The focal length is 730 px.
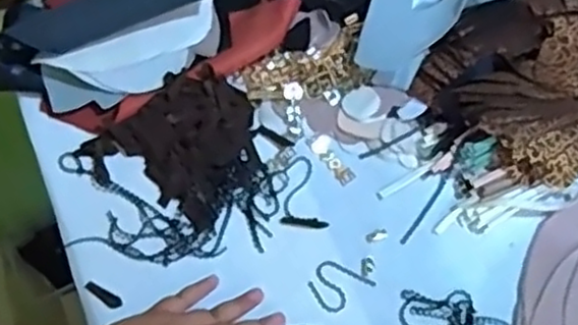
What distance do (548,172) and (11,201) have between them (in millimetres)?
936

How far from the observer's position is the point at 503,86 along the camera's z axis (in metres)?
0.673

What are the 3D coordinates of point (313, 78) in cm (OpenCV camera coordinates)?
(2.4, -8.3, 73.0)

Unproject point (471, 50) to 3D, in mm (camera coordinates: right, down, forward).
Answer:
(171, -106, 696)

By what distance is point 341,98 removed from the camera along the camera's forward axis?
28.57 inches

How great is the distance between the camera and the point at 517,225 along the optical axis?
0.691 m

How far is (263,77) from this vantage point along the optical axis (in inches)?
28.88

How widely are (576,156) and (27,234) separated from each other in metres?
1.058

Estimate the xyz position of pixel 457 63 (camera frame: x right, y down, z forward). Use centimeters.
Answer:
(16.0, -9.5, 70.7)

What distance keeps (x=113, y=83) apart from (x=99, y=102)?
0.92 inches

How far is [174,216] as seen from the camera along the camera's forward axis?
672mm

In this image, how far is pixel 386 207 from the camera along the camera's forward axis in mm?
695

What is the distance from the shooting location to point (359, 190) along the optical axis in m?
0.701

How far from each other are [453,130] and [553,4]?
153 mm

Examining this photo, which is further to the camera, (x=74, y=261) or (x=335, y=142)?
(x=335, y=142)

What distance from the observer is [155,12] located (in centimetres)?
69.8

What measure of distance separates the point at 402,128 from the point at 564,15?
18.5cm

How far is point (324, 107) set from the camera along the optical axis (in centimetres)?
72.5

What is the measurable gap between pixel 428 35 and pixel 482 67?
0.215 ft
